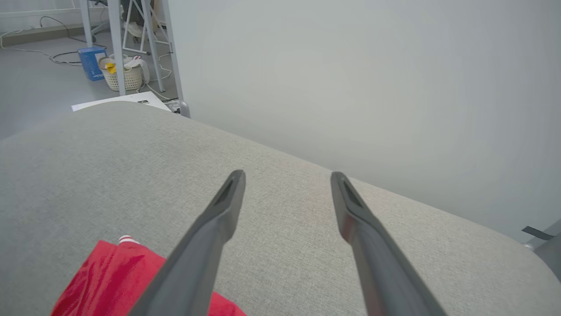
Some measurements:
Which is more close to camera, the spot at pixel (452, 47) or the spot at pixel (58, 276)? The spot at pixel (58, 276)
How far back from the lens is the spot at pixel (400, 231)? 33.4 cm
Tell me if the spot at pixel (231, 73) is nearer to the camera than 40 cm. No
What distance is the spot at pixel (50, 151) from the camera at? 37.1 cm
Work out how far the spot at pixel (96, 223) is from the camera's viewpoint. 28.4 cm
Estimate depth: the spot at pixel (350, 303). 24.5 cm
